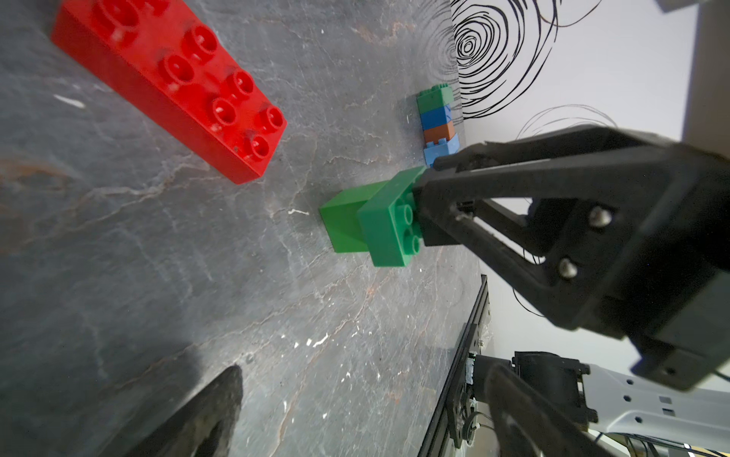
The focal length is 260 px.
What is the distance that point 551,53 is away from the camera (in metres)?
0.52

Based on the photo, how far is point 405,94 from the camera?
0.974ft

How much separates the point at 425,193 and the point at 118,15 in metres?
0.12

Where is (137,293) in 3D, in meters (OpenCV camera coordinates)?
(-0.075, 0.019, 0.086)

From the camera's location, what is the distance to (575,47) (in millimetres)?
499

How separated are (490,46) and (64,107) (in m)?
0.71

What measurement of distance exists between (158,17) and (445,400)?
40.5 cm

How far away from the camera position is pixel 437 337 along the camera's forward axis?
32.7 centimetres

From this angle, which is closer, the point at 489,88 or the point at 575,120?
the point at 575,120

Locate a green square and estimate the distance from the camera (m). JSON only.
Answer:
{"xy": [341, 225], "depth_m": 0.159}

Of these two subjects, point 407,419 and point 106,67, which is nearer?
point 106,67

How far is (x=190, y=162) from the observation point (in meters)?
0.10

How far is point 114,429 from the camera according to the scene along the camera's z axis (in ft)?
0.26

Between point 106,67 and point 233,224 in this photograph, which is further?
point 233,224

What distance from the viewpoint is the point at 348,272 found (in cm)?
18.3

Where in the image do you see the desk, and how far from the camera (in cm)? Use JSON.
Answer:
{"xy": [157, 297], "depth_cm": 9.0}

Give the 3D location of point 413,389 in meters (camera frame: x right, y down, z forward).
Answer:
(0.052, 0.150, 0.260)

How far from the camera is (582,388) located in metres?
0.31
